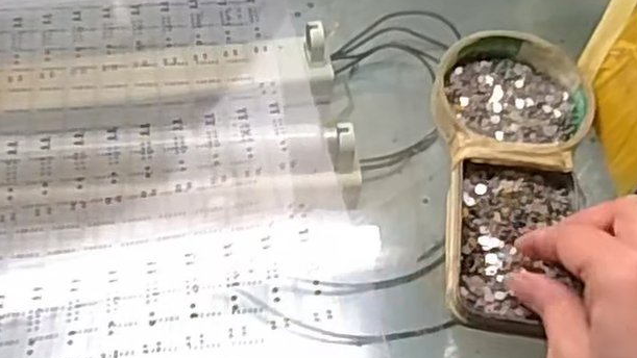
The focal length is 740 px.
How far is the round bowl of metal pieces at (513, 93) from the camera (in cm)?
40.6
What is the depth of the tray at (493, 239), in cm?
36.1
